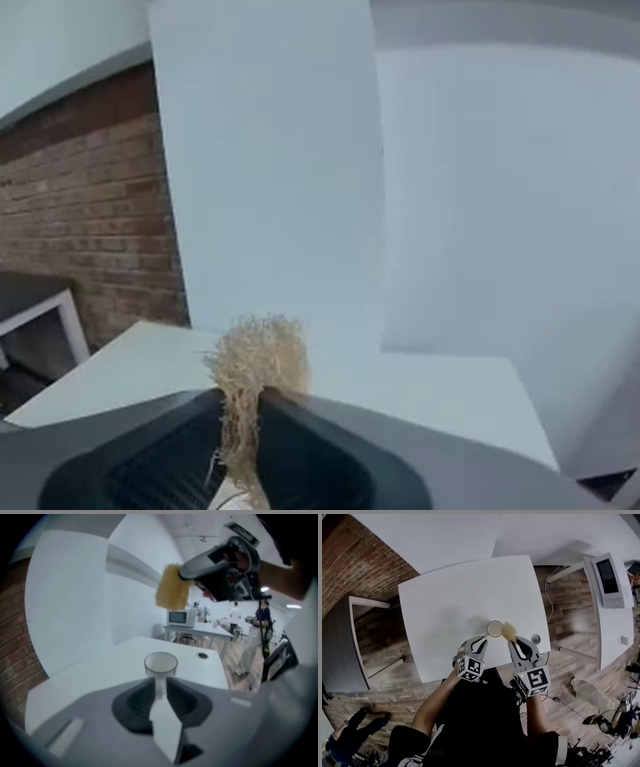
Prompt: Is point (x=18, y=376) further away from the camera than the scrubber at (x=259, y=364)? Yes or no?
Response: Yes.

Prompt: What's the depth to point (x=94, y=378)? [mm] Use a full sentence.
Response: Seen from the camera, point (x=94, y=378) lies at a depth of 431 mm.

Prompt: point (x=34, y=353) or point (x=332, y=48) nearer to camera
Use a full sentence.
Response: Checking point (x=34, y=353) against point (x=332, y=48), the one with less depth is point (x=332, y=48).

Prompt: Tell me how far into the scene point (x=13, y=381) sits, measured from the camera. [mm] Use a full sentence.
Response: Measured from the camera, point (x=13, y=381) is 1013 mm away.

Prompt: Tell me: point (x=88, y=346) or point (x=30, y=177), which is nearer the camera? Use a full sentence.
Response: From the camera's viewpoint, the closer of point (x=88, y=346) and point (x=30, y=177) is point (x=30, y=177).

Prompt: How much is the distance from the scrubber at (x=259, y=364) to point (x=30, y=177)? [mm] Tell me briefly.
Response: Straight-line distance, the scrubber at (x=259, y=364) to point (x=30, y=177): 1313 mm.

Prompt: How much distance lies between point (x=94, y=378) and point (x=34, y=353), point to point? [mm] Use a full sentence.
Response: The direct distance between point (x=94, y=378) and point (x=34, y=353) works out to 1142 mm.

